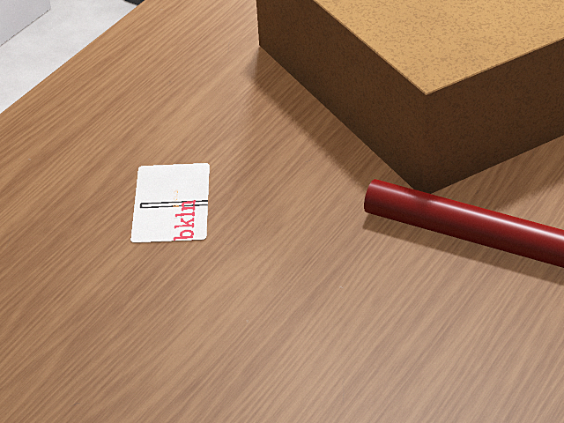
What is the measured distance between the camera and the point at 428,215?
3.047 feet

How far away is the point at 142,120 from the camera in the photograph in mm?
1059

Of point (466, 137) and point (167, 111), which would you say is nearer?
point (466, 137)

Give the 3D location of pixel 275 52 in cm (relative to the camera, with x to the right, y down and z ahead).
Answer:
(-0.5, -13.2, 110.5)

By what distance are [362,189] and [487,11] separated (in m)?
0.160

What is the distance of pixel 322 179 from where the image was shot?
0.994 m

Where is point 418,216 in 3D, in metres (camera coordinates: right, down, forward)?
(0.095, 0.003, 0.932)

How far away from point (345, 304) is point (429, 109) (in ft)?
0.485

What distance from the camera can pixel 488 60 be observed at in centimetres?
93.7

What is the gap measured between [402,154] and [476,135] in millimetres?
55

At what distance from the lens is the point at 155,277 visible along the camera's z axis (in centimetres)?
92.3

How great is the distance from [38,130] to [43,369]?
0.257 meters

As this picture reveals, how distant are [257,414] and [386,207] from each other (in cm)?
19.4

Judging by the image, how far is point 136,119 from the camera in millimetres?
1060

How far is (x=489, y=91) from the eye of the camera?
0.944 metres

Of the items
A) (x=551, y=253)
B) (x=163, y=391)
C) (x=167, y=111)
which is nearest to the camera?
(x=163, y=391)

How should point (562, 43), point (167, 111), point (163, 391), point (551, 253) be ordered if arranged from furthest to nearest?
point (167, 111) → point (562, 43) → point (551, 253) → point (163, 391)

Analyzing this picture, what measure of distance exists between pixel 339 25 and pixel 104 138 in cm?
20.7

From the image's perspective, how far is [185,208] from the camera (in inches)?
38.38

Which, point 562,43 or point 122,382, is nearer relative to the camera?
point 122,382

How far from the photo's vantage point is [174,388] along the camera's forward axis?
0.846 metres

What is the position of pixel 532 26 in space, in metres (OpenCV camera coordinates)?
(0.182, -0.134, 0.966)

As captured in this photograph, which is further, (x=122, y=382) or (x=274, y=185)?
(x=274, y=185)
